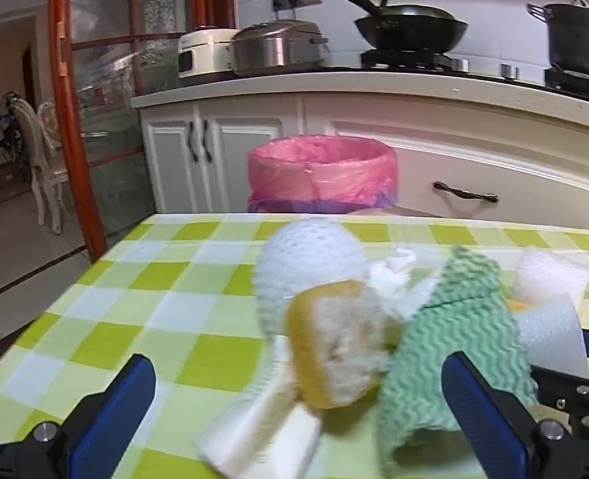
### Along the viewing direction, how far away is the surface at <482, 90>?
around 47 cm

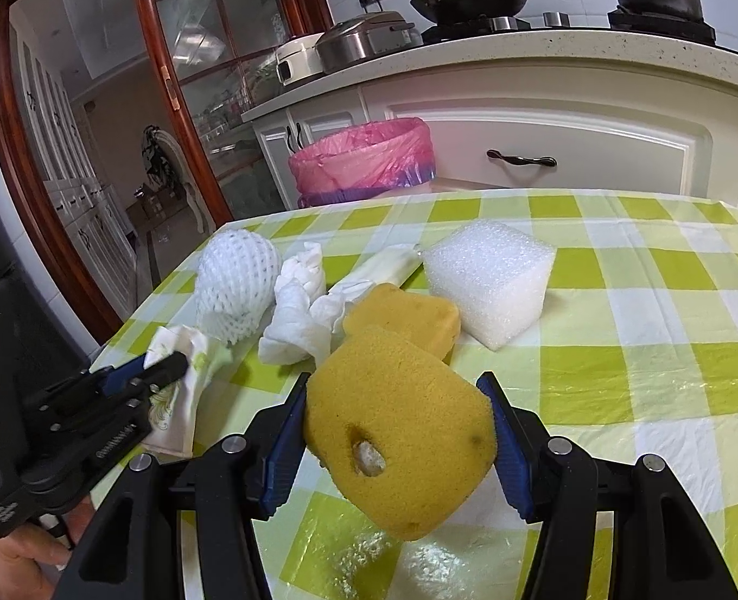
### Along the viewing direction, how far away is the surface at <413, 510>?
around 8 cm

